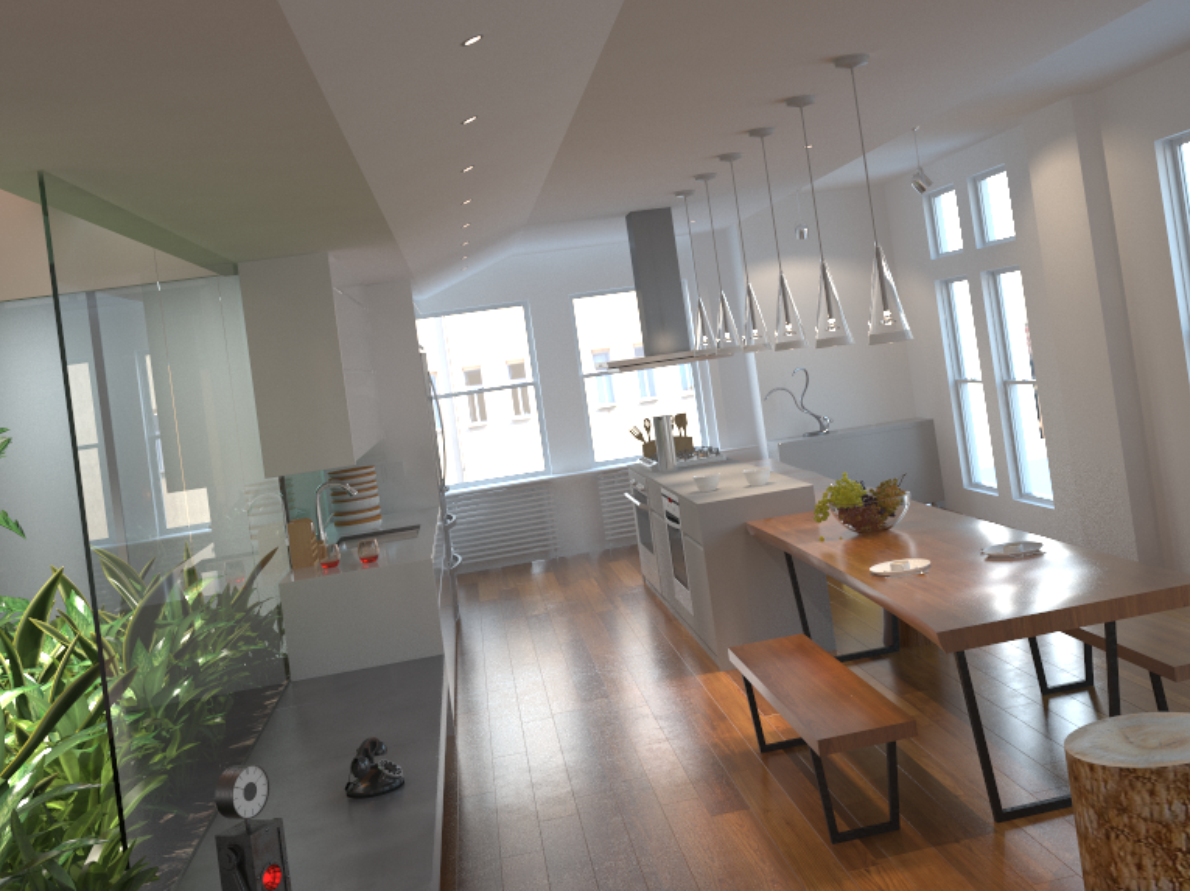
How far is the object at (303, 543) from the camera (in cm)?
671.4
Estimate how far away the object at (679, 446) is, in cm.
963.8
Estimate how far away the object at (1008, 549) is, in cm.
505.4
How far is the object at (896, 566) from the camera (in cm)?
501.2
